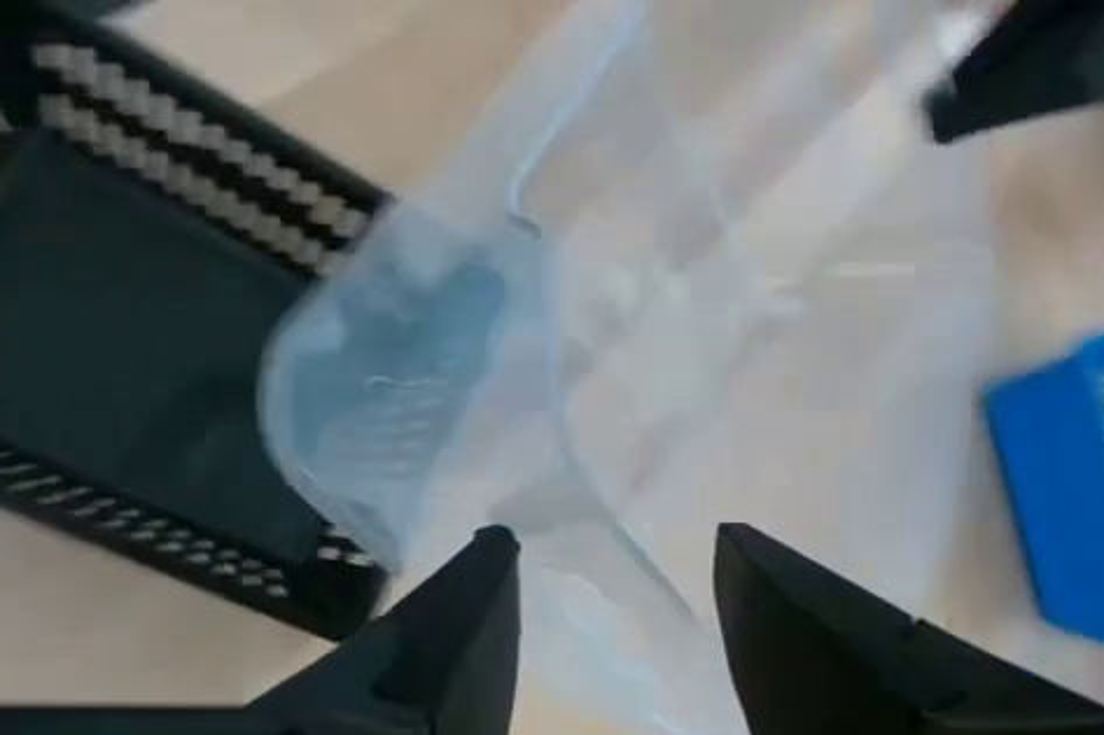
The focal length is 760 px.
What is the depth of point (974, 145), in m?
0.436
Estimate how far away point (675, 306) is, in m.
0.313
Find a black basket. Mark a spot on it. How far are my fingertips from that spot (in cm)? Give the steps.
Where the fingertips would meet: at (617, 553), depth ~ 10.9 cm
Black basket: at (71, 229), depth ~ 21.6 cm
Forward = object depth - fingertip depth = 21.6 - 10.9 = 10.7 cm
Right of the fingertips ~ -14.6 cm
Down from the fingertips ~ -7.4 cm
Straight-line distance = sqrt(forward**2 + right**2 + down**2) = sqrt(10.7**2 + (-14.6)**2 + (-7.4)**2) = 19.6 cm
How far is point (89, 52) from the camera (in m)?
0.182
